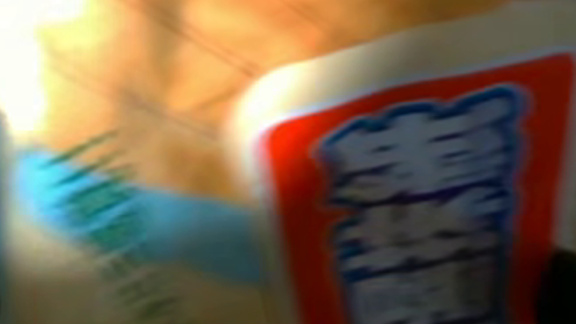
**What distance is the label at 418,229 from the camera at? Give it in cm. Roughly is fine. Return JSON.**
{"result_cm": 8}

**Relative to my gripper, is the label at 418,229 on the left or the right? Return JSON.**
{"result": "right"}

